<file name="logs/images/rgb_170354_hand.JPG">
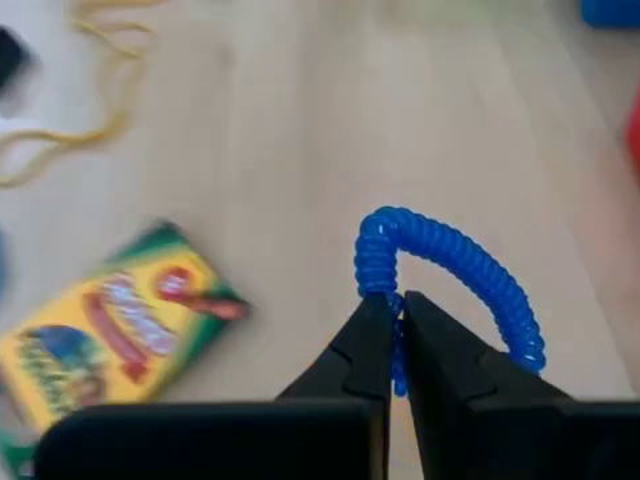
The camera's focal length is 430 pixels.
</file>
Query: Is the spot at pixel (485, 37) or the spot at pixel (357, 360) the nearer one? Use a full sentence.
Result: Comparing the spot at pixel (485, 37) with the spot at pixel (357, 360), the nearer to the camera is the spot at pixel (357, 360).
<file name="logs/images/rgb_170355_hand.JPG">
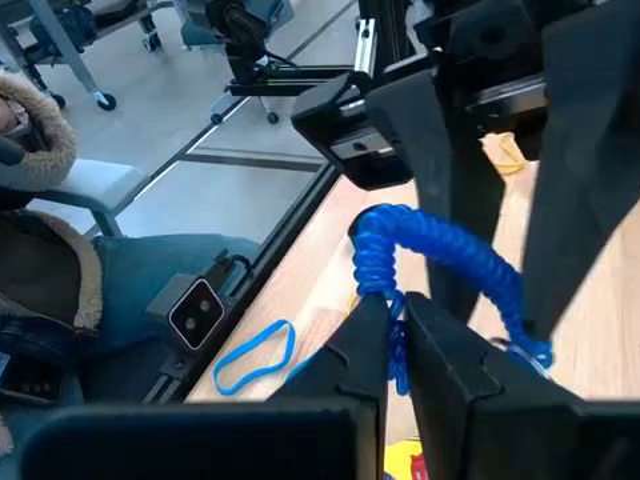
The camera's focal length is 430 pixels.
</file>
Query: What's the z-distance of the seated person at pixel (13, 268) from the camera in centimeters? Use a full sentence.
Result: The estimated depth of the seated person at pixel (13, 268) from the camera is 61 cm.
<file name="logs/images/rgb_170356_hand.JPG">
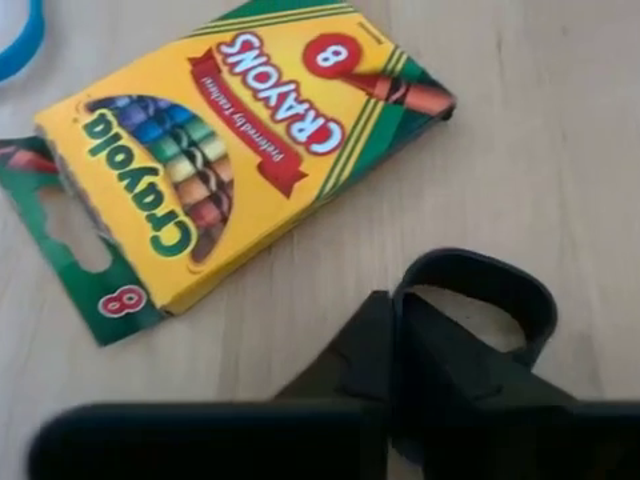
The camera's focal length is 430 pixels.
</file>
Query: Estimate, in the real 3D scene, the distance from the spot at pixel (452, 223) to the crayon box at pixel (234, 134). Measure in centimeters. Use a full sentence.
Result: The distance separating the spot at pixel (452, 223) and the crayon box at pixel (234, 134) is roughly 6 cm.
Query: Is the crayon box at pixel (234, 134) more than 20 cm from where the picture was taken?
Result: no
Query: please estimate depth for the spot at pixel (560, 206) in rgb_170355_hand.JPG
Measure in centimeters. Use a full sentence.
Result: The range from the camera to the spot at pixel (560, 206) in rgb_170355_hand.JPG is 10 cm.
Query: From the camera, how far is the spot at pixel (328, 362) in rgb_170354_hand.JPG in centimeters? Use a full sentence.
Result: Looking through the camera, the spot at pixel (328, 362) in rgb_170354_hand.JPG is about 7 cm away.
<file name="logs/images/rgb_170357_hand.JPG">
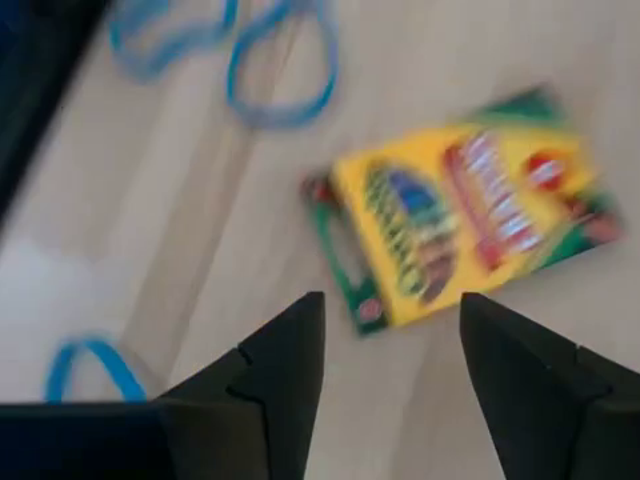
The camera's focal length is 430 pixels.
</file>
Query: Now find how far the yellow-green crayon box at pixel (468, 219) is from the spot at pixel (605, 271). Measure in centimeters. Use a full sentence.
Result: A straight line from the spot at pixel (605, 271) to the yellow-green crayon box at pixel (468, 219) would be 6 cm long.
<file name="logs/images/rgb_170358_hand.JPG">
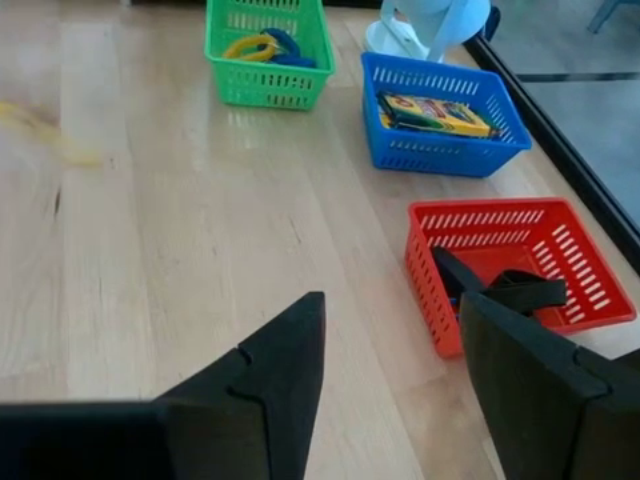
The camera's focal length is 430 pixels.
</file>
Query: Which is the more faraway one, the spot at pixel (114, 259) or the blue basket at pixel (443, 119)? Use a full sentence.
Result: Of the spot at pixel (114, 259) and the blue basket at pixel (443, 119), the camera is farther from the blue basket at pixel (443, 119).
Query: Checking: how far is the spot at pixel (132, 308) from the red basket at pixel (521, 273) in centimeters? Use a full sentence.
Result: Measured in 3D, the distance from the spot at pixel (132, 308) to the red basket at pixel (521, 273) is 29 cm.
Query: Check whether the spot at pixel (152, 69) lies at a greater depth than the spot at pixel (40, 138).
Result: yes
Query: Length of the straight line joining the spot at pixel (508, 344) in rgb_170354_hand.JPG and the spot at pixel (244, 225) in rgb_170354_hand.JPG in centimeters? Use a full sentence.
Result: A string stretched from the spot at pixel (508, 344) in rgb_170354_hand.JPG to the spot at pixel (244, 225) in rgb_170354_hand.JPG would measure 17 cm.
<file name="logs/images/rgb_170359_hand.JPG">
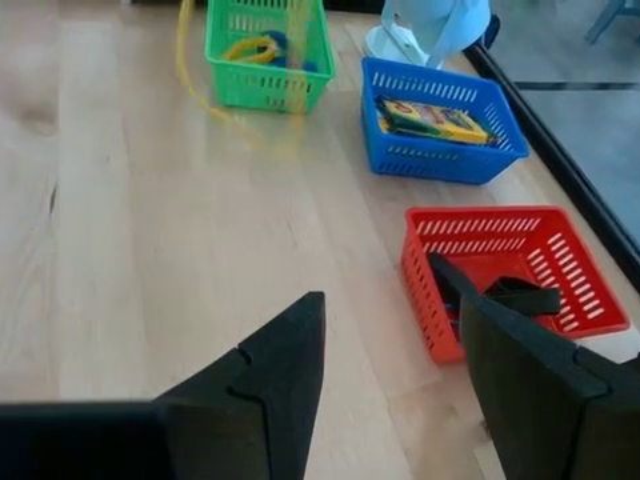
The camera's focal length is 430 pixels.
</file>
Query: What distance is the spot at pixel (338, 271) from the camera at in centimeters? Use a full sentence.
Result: The distance from the camera to the spot at pixel (338, 271) is 34 cm.
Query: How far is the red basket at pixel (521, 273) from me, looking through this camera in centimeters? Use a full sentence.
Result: Along the camera's viewing axis, the red basket at pixel (521, 273) is 37 cm out.
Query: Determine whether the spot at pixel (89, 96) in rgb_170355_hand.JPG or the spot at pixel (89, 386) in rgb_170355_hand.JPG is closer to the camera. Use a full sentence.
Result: The nearer to the camera, of the spot at pixel (89, 96) in rgb_170355_hand.JPG and the spot at pixel (89, 386) in rgb_170355_hand.JPG, is the spot at pixel (89, 386) in rgb_170355_hand.JPG.
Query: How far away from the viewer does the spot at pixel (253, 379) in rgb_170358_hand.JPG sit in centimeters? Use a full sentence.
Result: The spot at pixel (253, 379) in rgb_170358_hand.JPG is at a depth of 6 cm.
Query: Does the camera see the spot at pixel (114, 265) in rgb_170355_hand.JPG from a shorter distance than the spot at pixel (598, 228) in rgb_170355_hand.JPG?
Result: no
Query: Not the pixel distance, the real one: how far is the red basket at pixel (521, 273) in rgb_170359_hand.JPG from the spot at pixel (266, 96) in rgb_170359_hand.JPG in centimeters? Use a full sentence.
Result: The real-world distance between the red basket at pixel (521, 273) in rgb_170359_hand.JPG and the spot at pixel (266, 96) in rgb_170359_hand.JPG is approximately 29 cm.
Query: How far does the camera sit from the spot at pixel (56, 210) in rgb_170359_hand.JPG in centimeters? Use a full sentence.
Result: The depth of the spot at pixel (56, 210) in rgb_170359_hand.JPG is 33 cm.
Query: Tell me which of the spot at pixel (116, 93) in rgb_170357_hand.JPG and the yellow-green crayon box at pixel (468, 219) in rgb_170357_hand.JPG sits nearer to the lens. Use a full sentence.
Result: Between the spot at pixel (116, 93) in rgb_170357_hand.JPG and the yellow-green crayon box at pixel (468, 219) in rgb_170357_hand.JPG, the one closer to the camera is the yellow-green crayon box at pixel (468, 219) in rgb_170357_hand.JPG.
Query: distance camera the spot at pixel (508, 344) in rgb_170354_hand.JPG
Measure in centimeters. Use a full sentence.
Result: The spot at pixel (508, 344) in rgb_170354_hand.JPG appears at a camera distance of 11 cm.
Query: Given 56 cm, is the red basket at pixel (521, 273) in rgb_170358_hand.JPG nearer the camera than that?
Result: yes
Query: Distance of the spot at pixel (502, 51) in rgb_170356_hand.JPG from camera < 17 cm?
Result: yes
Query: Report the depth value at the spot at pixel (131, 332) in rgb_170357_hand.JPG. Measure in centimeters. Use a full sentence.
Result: The distance from the camera to the spot at pixel (131, 332) in rgb_170357_hand.JPG is 19 cm.
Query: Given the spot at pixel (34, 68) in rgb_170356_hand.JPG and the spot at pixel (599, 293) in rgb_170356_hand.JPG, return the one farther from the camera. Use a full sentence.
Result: Of the two, the spot at pixel (34, 68) in rgb_170356_hand.JPG and the spot at pixel (599, 293) in rgb_170356_hand.JPG, the farther is the spot at pixel (34, 68) in rgb_170356_hand.JPG.
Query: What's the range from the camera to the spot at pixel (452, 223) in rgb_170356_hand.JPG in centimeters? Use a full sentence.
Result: Seen from the camera, the spot at pixel (452, 223) in rgb_170356_hand.JPG lies at a depth of 12 cm.
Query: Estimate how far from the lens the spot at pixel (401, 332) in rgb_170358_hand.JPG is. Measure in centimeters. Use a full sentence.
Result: The spot at pixel (401, 332) in rgb_170358_hand.JPG has a depth from the camera of 32 cm.
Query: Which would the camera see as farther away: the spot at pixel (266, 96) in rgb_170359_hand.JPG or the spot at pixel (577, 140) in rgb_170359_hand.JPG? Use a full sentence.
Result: For the spot at pixel (266, 96) in rgb_170359_hand.JPG versus the spot at pixel (577, 140) in rgb_170359_hand.JPG, the deeper object is the spot at pixel (577, 140) in rgb_170359_hand.JPG.
